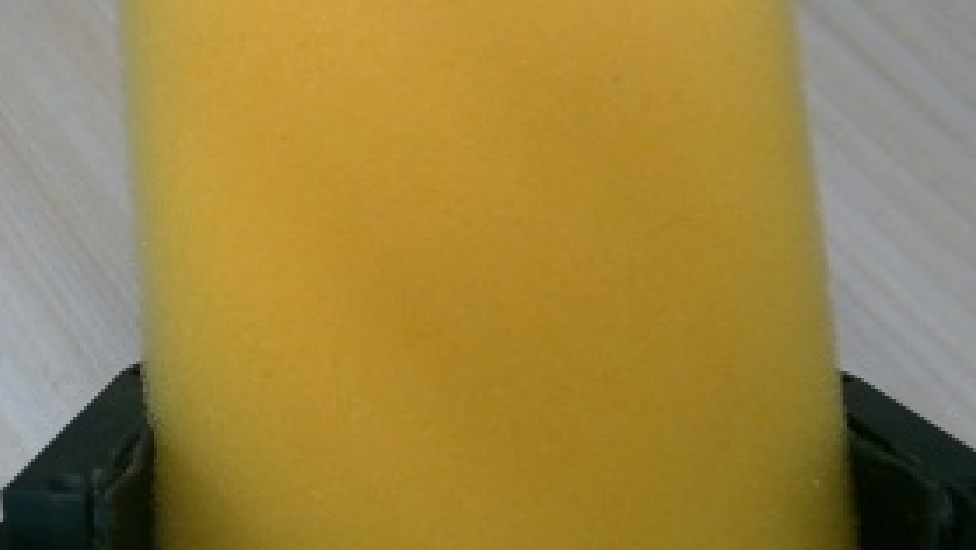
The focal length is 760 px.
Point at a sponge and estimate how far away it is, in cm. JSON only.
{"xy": [477, 334], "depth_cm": 7.4}
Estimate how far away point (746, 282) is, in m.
0.075
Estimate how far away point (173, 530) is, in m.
0.076
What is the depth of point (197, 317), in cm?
7.5
